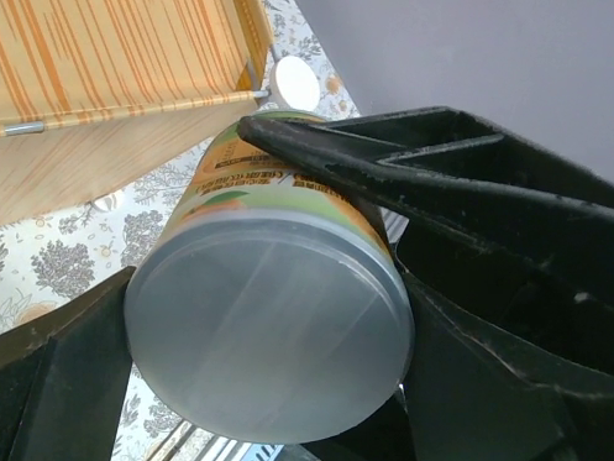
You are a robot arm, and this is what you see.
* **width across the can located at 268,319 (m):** 0.068
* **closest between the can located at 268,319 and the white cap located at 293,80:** can
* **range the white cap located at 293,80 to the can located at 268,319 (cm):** 20.1
